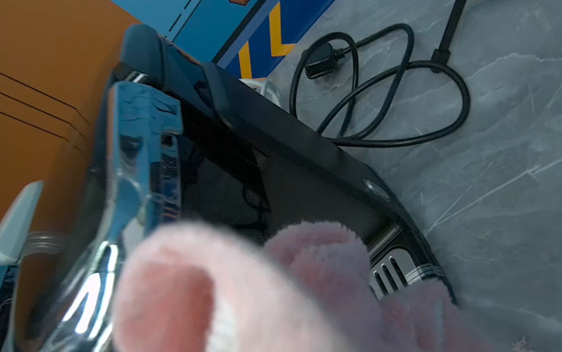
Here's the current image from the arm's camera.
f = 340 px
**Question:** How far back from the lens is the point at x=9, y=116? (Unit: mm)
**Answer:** about 673 mm

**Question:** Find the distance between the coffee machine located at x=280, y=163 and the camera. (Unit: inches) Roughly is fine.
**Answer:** about 8 in

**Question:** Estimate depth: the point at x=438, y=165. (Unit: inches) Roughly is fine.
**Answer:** about 11 in

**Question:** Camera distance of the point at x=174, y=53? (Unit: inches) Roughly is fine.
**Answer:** about 8 in

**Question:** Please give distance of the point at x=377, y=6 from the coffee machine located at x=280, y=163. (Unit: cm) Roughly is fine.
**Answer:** about 35 cm

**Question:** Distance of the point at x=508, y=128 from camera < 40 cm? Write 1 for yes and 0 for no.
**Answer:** 1

